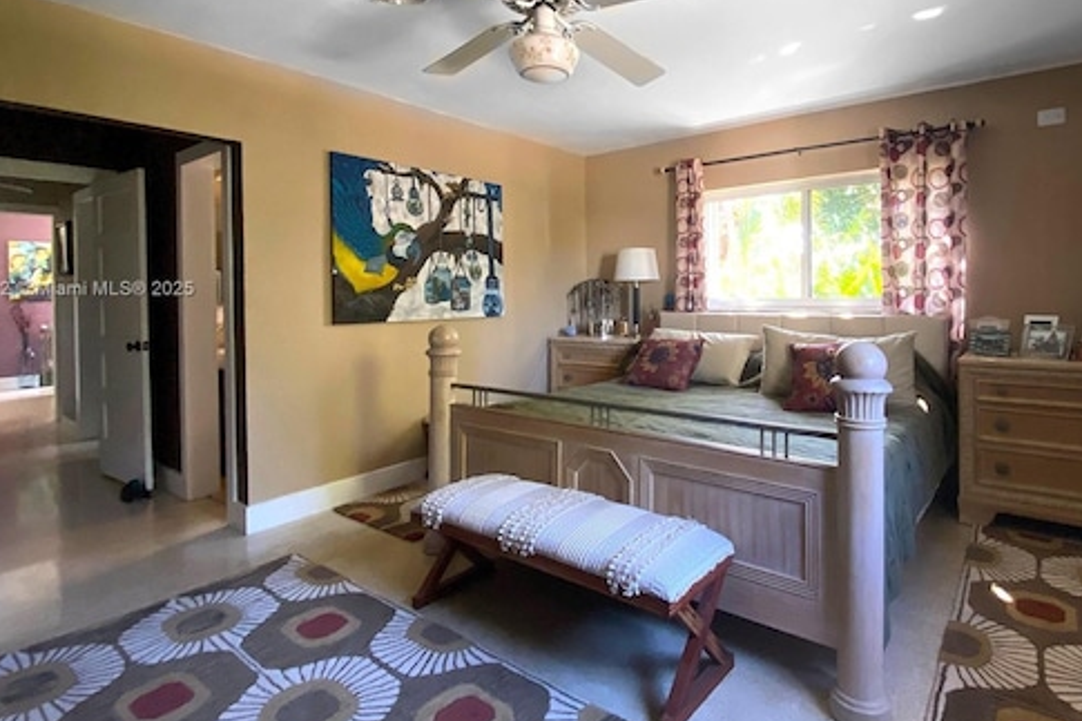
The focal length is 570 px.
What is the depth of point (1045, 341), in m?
3.11
